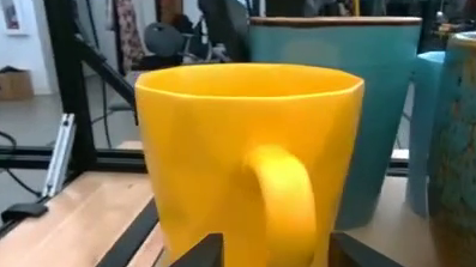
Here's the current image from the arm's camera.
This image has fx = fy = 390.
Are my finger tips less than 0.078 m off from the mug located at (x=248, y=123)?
yes
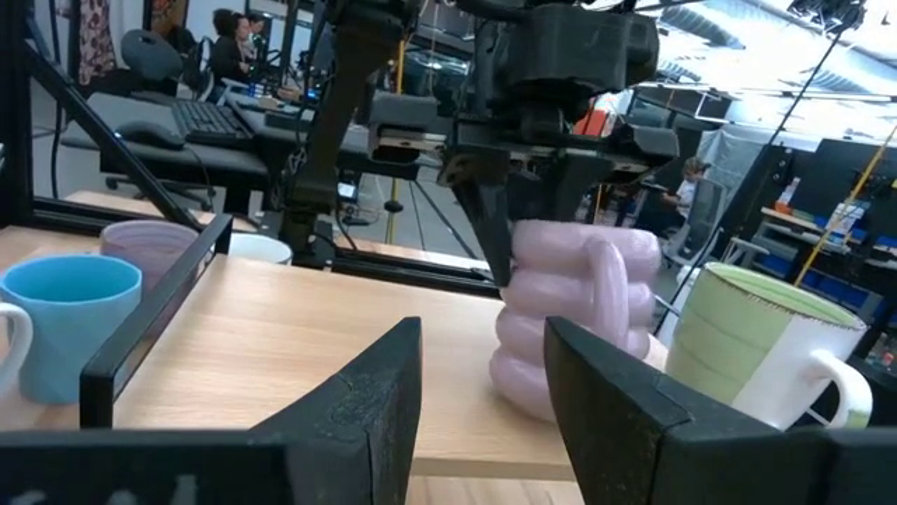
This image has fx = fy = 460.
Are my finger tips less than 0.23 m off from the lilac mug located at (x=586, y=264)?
yes
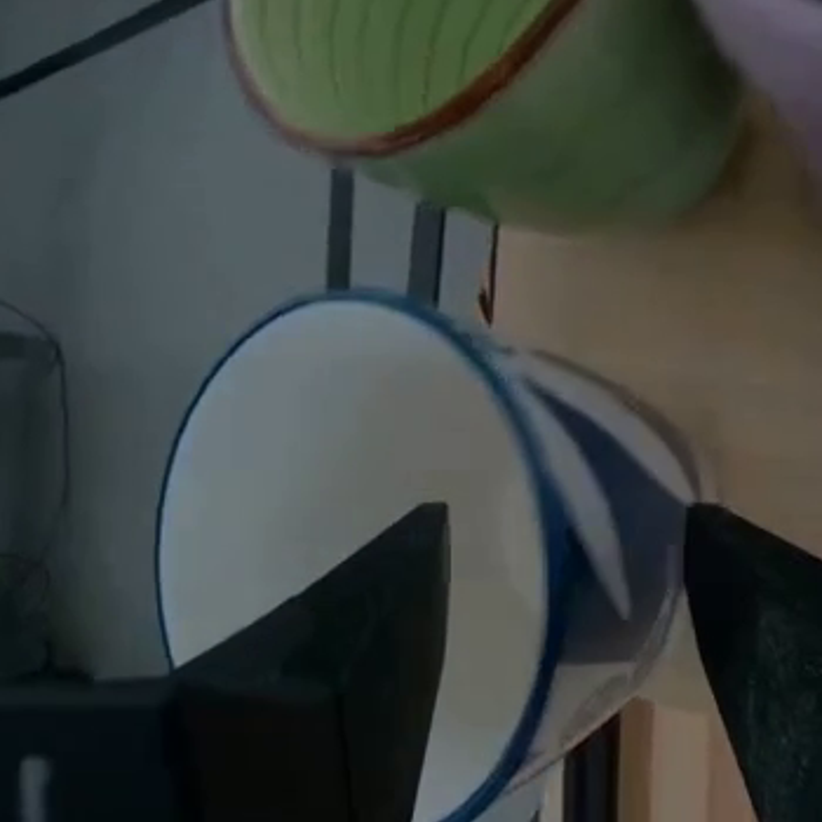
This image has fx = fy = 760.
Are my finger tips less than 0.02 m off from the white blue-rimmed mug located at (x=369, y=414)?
no
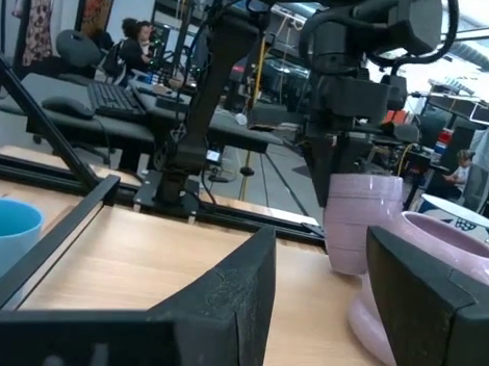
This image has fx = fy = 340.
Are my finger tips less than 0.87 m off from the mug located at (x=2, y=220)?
yes
